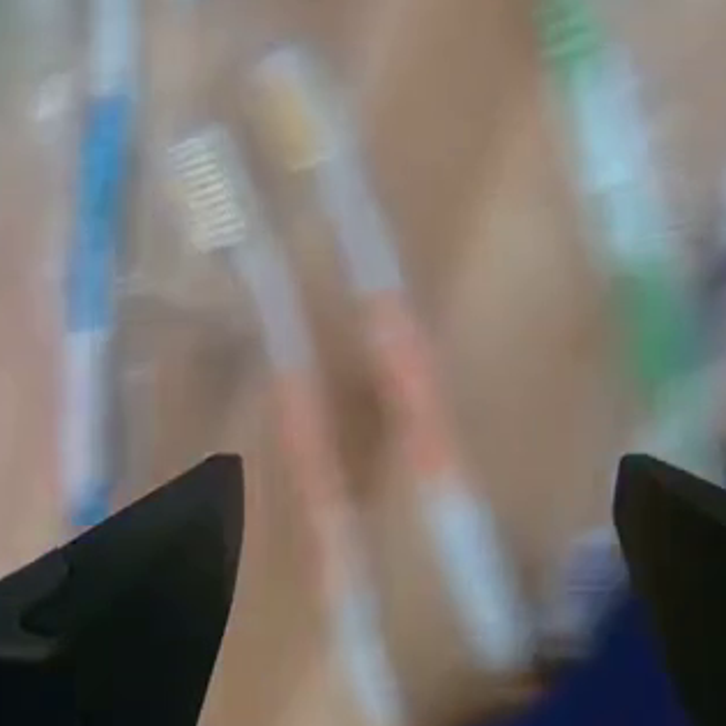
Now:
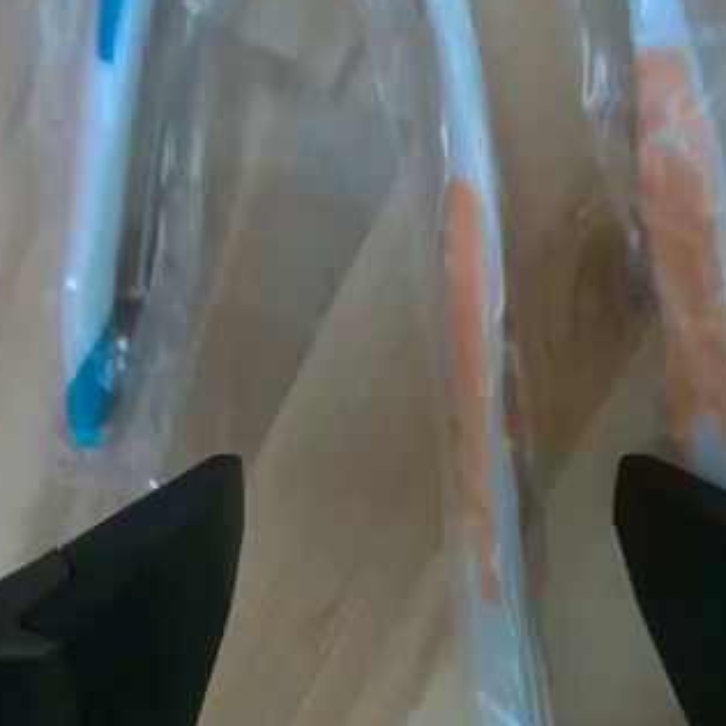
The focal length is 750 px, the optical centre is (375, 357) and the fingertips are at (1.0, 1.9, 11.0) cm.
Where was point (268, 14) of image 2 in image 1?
[177, 289]
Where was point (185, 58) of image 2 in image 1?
[132, 316]
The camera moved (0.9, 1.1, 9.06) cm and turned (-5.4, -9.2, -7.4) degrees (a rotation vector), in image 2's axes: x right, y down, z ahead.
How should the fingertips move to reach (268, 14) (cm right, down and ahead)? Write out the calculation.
Match in image 1: (177, 289)
Lens distortion: small
Corrected for the turn = (177, 289) rotated by (5.4, 9.2, 7.4) degrees = (314, 203)
Shift in y = 203 - 14 = 189 px
Pixels from centre = 203 - 357 = -154 px
Depth = (focal length × move down - pixels from centre × move ahead) / shift = (750 × 1.1 - (-154) × 9.06) / 189 = (825 - (-1395.24)) / 189 = 2220.24 / 189 = 11.7 cm
Right of the camera = (x - centre x) × depth / focal length = (268 - 375) × 11.7 / 750 = -1.7 cm
Down from the camera = (y - centre y) × depth / focal length = (14 - 357) × 11.7 / 750 = -5.4 cm
Offset = (right, down, depth) - fingertips = (-1.7, -5.4, 11.7) - (1.0, 1.9, 11.0) = (-2.7, -7.3, 0.7) cm
Is that point where the fingertips would close? no
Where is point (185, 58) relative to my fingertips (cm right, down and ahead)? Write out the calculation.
Match in image 1: (132, 316)
Lens distortion: small
Corrected for the turn = (132, 316) rotated by (5.4, 9.2, 7.4) degrees = (269, 225)
Shift in y = 225 - 58 = 167 px
Pixels from centre = 225 - 357 = -132 px
Depth = (focal length × move down - pixels from centre × move ahead) / shift = (750 × 1.1 - (-132) × 9.06) / 167 = (825 - (-1195.92)) / 167 = 2020.92 / 167 = 12.1 cm
Right of the camera = (x - centre x) × depth / focal length = (185 - 375) × 12.1 / 750 = -3.1 cm
Down from the camera = (y - centre y) × depth / focal length = (58 - 357) × 12.1 / 750 = -4.8 cm
Offset = (right, down, depth) - fingertips = (-3.1, -4.8, 12.1) - (1.0, 1.9, 11.0) = (-4.1, -6.7, 1.1) cm
Is that point where the fingertips would close? no
